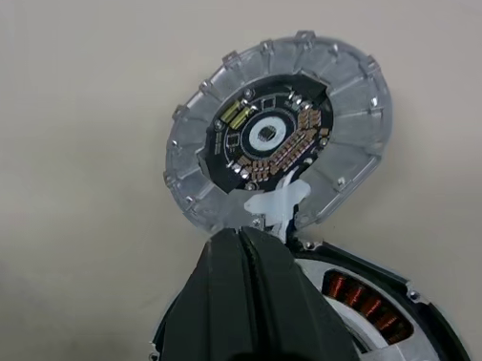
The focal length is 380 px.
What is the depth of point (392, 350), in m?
0.11
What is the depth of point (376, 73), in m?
0.12
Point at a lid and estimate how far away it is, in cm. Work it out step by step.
Position in the image: (279, 136)
Edges: (193, 223), (359, 51)
Apparent span = sqrt((359 - 193)^2 + (223 - 51)^2) = 239 px
True span: about 8.2 cm
Distance from the camera = focal length * true span / apparent span = 380 * 8.2 / 239 = 13.0 cm
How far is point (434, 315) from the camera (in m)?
0.11
